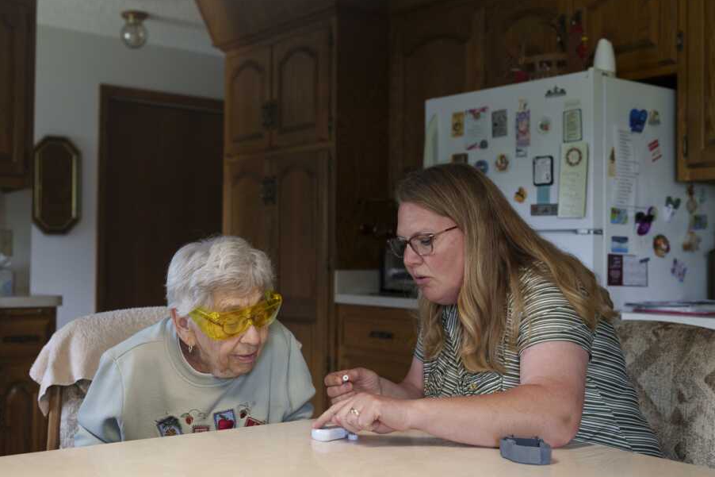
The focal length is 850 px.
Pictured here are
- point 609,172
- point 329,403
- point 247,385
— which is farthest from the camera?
point 329,403

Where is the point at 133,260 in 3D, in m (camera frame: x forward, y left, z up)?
(5.82, 1.54, -0.15)

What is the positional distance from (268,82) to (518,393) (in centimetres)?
336

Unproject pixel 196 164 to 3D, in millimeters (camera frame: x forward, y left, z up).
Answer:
(6193, 1172, 538)

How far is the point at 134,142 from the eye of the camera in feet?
19.2

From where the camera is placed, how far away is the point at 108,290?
5.67 metres

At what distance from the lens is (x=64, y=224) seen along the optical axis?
5392 mm

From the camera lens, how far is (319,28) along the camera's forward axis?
13.3 ft

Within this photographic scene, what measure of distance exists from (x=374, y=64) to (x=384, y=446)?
9.95 ft

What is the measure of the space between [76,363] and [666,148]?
2.24 meters

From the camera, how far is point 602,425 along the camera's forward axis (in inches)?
55.3

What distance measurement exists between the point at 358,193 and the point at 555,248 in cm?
246

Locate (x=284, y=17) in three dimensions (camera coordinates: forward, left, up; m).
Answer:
(4.22, 0.36, 1.10)

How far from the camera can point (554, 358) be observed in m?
1.31

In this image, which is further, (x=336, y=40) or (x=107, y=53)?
(x=107, y=53)

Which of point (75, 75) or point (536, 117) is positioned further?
point (75, 75)

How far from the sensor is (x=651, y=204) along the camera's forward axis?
3.02 meters

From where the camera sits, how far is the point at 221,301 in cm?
161

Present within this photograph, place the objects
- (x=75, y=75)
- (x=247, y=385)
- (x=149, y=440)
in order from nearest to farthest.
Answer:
1. (x=149, y=440)
2. (x=247, y=385)
3. (x=75, y=75)

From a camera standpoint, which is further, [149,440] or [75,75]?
[75,75]

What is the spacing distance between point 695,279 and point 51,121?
156 inches

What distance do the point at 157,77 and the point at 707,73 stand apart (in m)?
3.95

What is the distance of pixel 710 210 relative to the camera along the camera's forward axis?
320 centimetres
